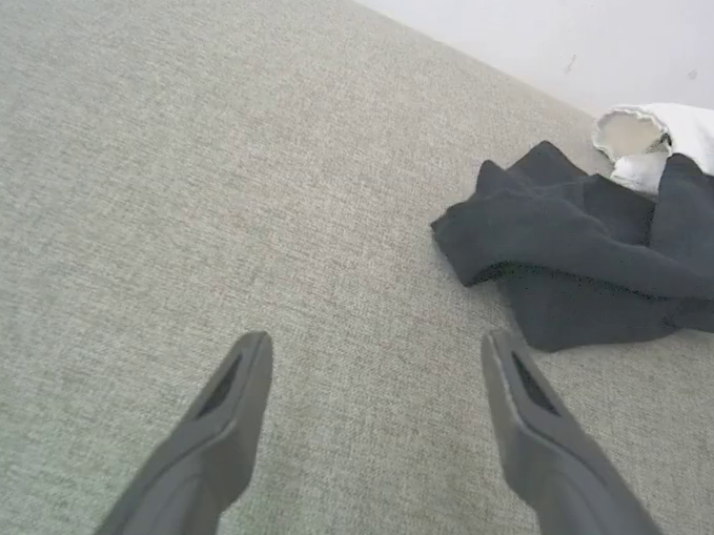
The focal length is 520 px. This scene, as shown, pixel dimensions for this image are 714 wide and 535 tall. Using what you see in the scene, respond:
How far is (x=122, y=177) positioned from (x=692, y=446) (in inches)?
8.91

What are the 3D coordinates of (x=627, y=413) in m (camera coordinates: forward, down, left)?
(0.184, 0.054, -0.099)

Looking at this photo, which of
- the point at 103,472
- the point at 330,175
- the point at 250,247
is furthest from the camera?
the point at 330,175

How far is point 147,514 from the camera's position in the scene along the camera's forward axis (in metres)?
0.07

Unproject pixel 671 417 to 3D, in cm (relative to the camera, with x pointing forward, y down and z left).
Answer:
(19.0, 5.8, -12.0)

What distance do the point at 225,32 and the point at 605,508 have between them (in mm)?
276

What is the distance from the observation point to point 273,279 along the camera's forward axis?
0.567 feet

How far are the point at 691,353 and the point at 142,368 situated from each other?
0.704 ft

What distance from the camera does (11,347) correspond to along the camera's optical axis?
0.14 metres

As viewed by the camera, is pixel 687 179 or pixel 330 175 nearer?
pixel 330 175

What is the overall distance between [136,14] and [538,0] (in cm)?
41.7

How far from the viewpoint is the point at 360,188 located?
214 millimetres

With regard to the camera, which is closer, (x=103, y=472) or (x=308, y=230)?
(x=103, y=472)

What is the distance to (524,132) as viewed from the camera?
309 millimetres

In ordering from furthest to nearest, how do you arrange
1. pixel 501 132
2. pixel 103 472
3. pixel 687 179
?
pixel 501 132 → pixel 687 179 → pixel 103 472

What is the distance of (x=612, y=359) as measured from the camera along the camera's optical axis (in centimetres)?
19.9

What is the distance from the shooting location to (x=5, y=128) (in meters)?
0.18

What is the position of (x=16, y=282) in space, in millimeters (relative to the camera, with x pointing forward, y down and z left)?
(150, 4, 94)

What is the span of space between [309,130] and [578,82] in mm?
450

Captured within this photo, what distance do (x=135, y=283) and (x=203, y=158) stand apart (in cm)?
6.1

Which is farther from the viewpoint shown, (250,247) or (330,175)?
(330,175)

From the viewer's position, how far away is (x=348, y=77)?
28.1 cm

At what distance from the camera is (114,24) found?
0.24 metres
